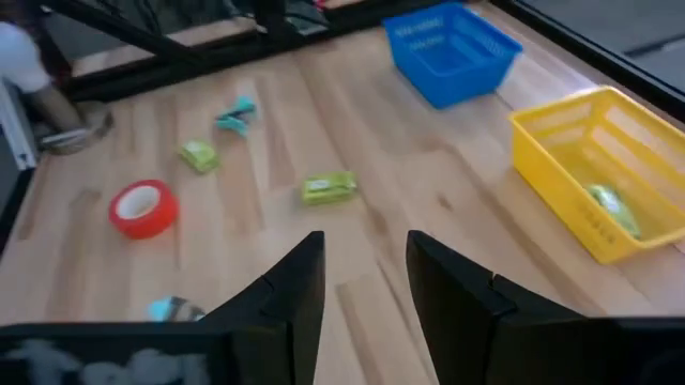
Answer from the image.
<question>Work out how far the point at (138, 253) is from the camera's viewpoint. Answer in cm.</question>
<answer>Approximately 34.1 centimeters.</answer>
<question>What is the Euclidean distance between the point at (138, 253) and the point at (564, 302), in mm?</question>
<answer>About 381 millimeters, straight-line.</answer>
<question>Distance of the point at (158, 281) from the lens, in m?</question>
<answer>It's about 0.319 meters away.</answer>
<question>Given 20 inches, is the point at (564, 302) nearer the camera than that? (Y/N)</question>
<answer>Y.</answer>
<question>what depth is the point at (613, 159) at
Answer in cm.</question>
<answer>Estimated at 33.6 centimeters.</answer>
